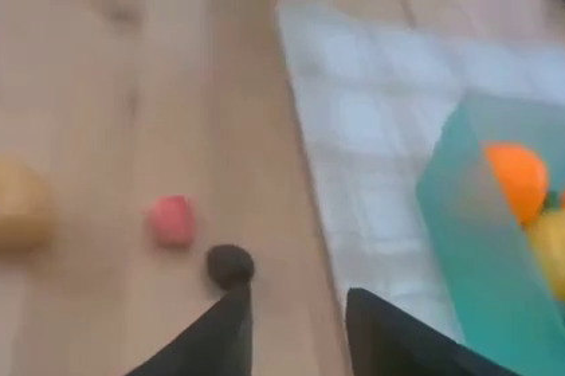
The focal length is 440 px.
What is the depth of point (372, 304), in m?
0.09
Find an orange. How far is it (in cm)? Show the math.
Position in the image: (518, 165)
Edges: (506, 142), (539, 211)
Size in the image = sqrt((539 - 506)^2 + (211 - 142)^2) = 76 px
Real size ≈ 4.5 cm
Depth = focal length * real size / size in the image = 440 * 4.5 / 76 = 26.1 cm
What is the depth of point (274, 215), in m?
0.27
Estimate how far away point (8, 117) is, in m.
0.26
